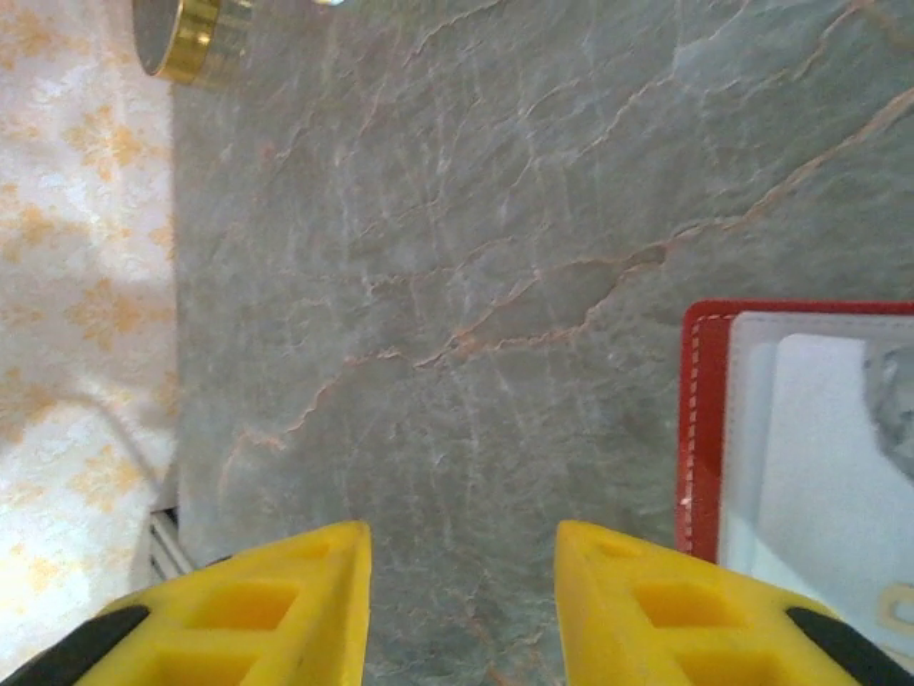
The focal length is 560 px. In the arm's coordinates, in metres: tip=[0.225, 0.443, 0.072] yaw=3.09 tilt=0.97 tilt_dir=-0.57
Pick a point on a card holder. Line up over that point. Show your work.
Card holder: pixel (699, 429)
Where the gripper would land: (649, 487)
Gap right in the image ≈ 0.016 m
Gap up in the image ≈ 0.017 m
Image right, in the arm's axes = (cos(yaw), sin(yaw)) = (cos(3.09), sin(3.09)) = (-0.999, 0.052)
Image up, in the arm's axes = (-sin(yaw), cos(yaw)) = (-0.052, -0.999)
Move = gap right × image right + gap up × image up = 0.016 × (-0.999, 0.052) + 0.017 × (-0.052, -0.999) = (-0.017, -0.016) m
Target = tip + move = (0.225, 0.443) + (-0.017, -0.016) = (0.208, 0.427) m
Distance to move = √((-0.017)² + (-0.016)²) = 0.023 m
Lined up to begin with (within 0.02 m)? 0.023 ≥ 0.02, so no
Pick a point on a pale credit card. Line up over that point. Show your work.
Pale credit card: pixel (814, 472)
Where the gripper would land: (649, 487)
Gap right in the image ≈ 0.037 m
Gap up in the image ≈ 0.013 m
Image right, in the arm's axes = (cos(yaw), sin(yaw)) = (cos(3.09), sin(3.09)) = (-0.999, 0.052)
Image up, in the arm's axes = (-sin(yaw), cos(yaw)) = (-0.052, -0.999)
Move = gap right × image right + gap up × image up = 0.037 × (-0.999, 0.052) + 0.013 × (-0.052, -0.999) = (-0.038, -0.011) m
Target = tip + move = (0.225, 0.443) + (-0.038, -0.011) = (0.187, 0.432) m
Distance to move = √((-0.038)² + (-0.011)²) = 0.040 m
Lined up to begin with (within 0.02 m)? 0.040 ≥ 0.02, so no
